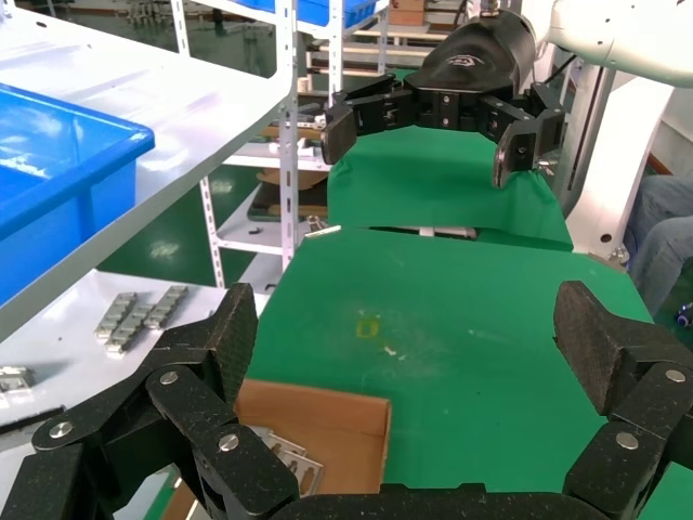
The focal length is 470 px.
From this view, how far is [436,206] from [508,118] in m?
1.173

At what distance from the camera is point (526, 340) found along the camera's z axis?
68.0 cm

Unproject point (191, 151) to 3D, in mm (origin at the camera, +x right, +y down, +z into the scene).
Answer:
(-171, -120, 530)

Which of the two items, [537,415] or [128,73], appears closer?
[537,415]

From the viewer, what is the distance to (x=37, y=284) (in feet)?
1.051

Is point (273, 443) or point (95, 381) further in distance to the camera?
point (95, 381)

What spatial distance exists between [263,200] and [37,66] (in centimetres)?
145.9

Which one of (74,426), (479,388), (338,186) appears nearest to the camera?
(74,426)

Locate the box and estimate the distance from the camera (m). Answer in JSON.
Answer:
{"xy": [317, 416], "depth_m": 0.538}

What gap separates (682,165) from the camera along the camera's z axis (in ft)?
10.645

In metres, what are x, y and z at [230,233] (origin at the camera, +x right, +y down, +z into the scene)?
(-0.452, -0.103, 1.865)

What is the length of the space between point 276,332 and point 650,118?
165.2cm

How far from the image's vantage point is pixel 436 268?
840 millimetres

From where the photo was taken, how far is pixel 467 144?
1480 millimetres

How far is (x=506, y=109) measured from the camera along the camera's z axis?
292 millimetres

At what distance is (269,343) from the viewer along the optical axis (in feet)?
2.181

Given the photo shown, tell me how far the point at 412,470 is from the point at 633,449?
463 mm

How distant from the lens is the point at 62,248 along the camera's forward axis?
0.340m
